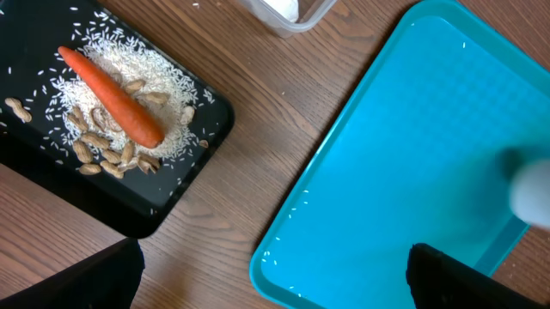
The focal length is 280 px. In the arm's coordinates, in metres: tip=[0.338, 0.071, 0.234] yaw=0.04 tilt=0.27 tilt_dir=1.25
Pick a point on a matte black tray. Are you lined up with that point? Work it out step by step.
Matte black tray: pixel (129, 197)
Where the gripper would land: (255, 143)
Offset right in the picture ≈ -0.149 m
Offset up in the picture ≈ -0.063 m
Picture right, in the arm's axes = (cos(yaw), sin(yaw)) = (cos(0.04), sin(0.04)) = (0.999, 0.040)
Picture up, in the arm's axes = (-sin(yaw), cos(yaw)) = (-0.040, 0.999)
Move = offset right · picture right + offset up · picture up = -0.149 · (0.999, 0.040) + (-0.063) · (-0.040, 0.999) = (-0.146, -0.069) m
New position = tip + move = (0.338, 0.071) + (-0.146, -0.069) = (0.192, 0.002) m
Distance to move = √((-0.146)² + (-0.069)²) = 0.161 m
Lined up (within 0.02 m)? 0.161 ≥ 0.02, so no
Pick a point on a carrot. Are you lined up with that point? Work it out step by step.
Carrot: pixel (113, 94)
Where the gripper would land: (255, 143)
Offset right in the picture ≈ -0.143 m
Offset up in the picture ≈ 0.055 m
Picture right, in the arm's axes = (cos(yaw), sin(yaw)) = (cos(0.04), sin(0.04)) = (0.999, 0.040)
Picture up, in the arm's axes = (-sin(yaw), cos(yaw)) = (-0.040, 0.999)
Move = offset right · picture right + offset up · picture up = -0.143 · (0.999, 0.040) + 0.055 · (-0.040, 0.999) = (-0.145, 0.049) m
New position = tip + move = (0.338, 0.071) + (-0.145, 0.049) = (0.193, 0.120) m
Distance to move = √((-0.145)² + 0.049²) = 0.153 m
Lined up (within 0.02 m)? 0.153 ≥ 0.02, so no
